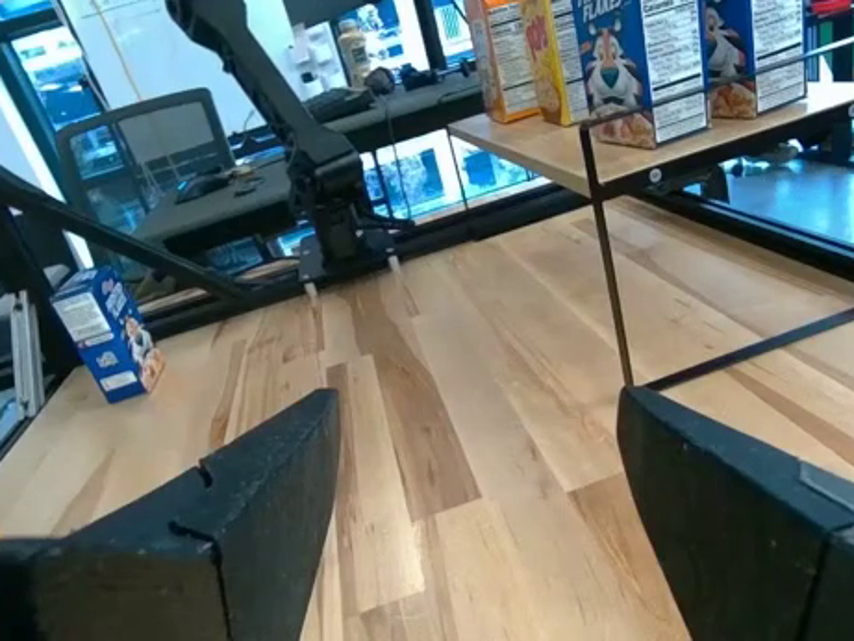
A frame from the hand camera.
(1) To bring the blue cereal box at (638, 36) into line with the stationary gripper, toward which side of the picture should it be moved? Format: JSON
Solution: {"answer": "left"}
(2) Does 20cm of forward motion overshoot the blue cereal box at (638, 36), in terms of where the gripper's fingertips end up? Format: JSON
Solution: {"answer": false}
